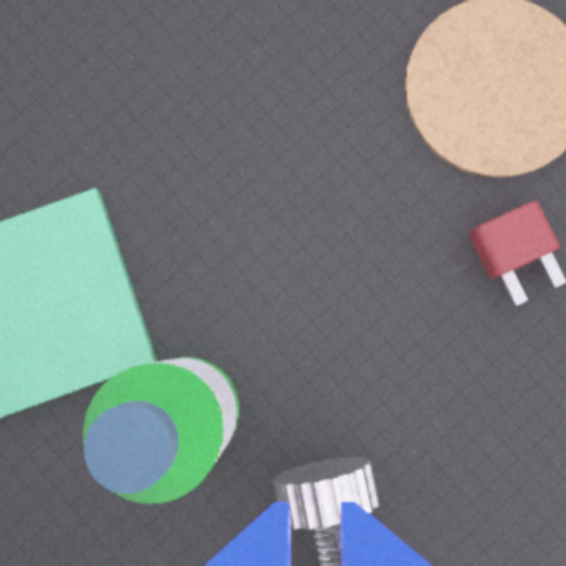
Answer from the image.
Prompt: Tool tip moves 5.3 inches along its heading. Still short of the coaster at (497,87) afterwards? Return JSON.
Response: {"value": true}

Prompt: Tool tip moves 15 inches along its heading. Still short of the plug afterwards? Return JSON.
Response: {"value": false}

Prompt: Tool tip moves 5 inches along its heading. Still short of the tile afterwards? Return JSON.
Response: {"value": true}

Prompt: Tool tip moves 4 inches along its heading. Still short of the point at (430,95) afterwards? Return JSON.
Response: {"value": true}

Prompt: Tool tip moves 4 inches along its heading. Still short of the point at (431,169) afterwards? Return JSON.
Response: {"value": true}

